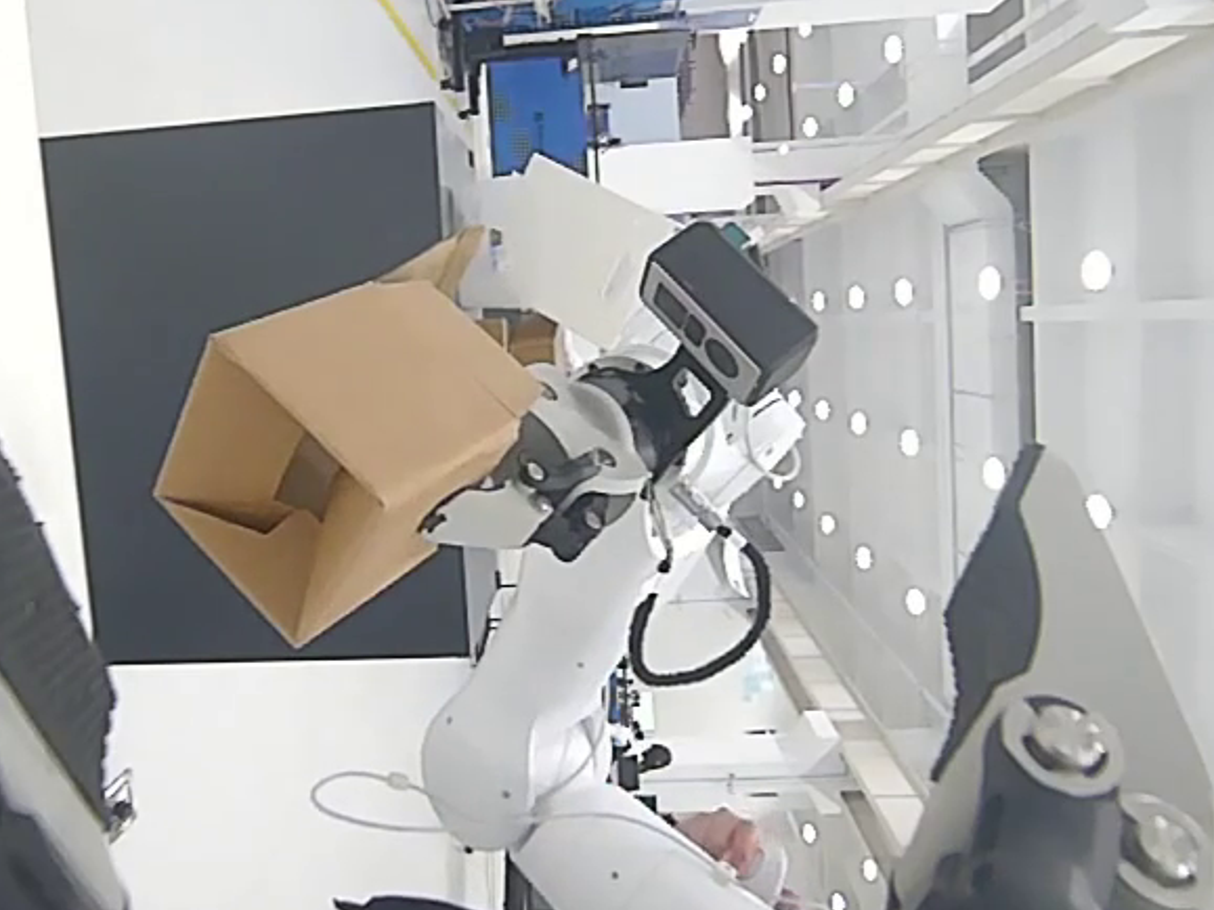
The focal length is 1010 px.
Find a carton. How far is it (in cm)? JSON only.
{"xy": [336, 418], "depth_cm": 31.0}
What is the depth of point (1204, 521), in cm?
477.9
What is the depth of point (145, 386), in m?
1.35
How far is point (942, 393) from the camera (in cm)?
691.1
